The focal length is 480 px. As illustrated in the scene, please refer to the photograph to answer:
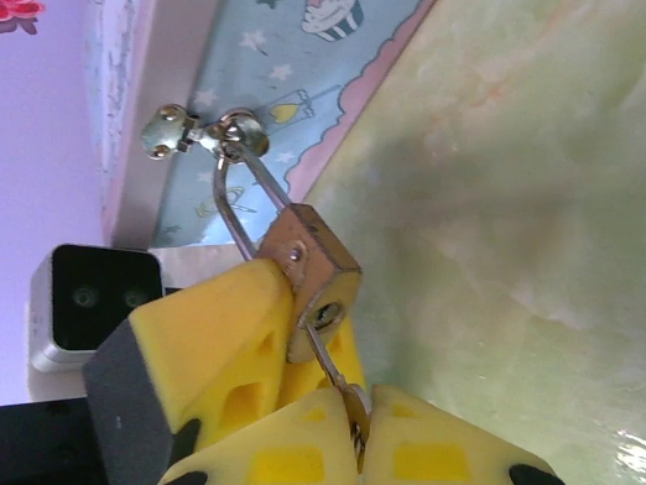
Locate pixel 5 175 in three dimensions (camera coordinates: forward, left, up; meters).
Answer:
(0.675, 0.435, 0.093)

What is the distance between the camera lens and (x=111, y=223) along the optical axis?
184 millimetres

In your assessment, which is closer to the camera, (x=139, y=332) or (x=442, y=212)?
(x=139, y=332)

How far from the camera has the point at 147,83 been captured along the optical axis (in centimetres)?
12.8

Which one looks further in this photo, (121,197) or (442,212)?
(121,197)

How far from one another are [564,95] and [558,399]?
0.07 meters

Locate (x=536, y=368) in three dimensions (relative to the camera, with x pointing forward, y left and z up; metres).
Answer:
(0.114, -0.051, -0.030)

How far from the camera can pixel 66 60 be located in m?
0.72

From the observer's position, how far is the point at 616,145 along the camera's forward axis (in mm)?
93

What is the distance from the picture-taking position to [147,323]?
0.379 ft

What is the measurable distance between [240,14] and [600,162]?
9.1cm

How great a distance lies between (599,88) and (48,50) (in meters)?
0.81

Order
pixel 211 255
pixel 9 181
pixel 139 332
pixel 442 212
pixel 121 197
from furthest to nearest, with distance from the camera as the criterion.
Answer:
pixel 9 181, pixel 211 255, pixel 121 197, pixel 442 212, pixel 139 332

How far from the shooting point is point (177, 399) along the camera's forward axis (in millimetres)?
103

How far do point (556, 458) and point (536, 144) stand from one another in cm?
7.4

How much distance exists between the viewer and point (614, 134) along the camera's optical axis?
93 millimetres

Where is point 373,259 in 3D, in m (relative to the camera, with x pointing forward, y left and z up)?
(0.169, -0.018, -0.006)

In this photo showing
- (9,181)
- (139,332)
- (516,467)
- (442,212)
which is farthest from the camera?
(9,181)

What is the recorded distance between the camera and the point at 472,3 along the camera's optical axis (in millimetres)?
122

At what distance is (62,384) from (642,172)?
0.18 meters

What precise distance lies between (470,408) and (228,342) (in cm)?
7.1

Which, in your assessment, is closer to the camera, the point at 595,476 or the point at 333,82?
the point at 595,476

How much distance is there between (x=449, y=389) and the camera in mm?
140
